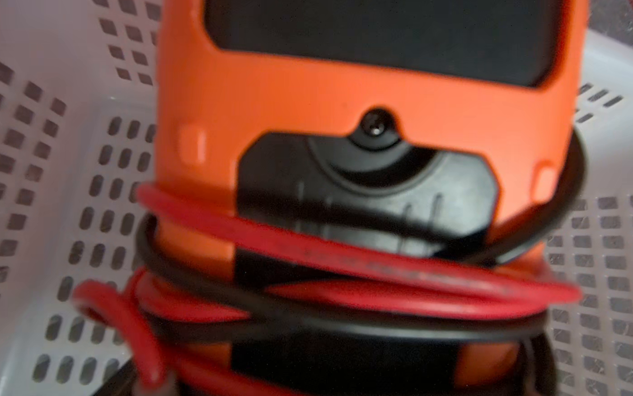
1. Could you figure out which of pixel (x=125, y=17) and pixel (x=67, y=148) is farther away? Tell me briefly.
It's pixel (x=67, y=148).
2. Nearer to camera: pixel (x=60, y=352), or pixel (x=151, y=23)? Tell me briefly.
Pixel (x=151, y=23), it seems.
3. Need depth of pixel (x=16, y=271) from the camera. Answer in cm. Tell me briefly.
Close to 12.8 cm.
4. Along the viewing direction, how far away is pixel (x=598, y=11) (cm)? Tell me briefly.
It's 30.9 cm away.
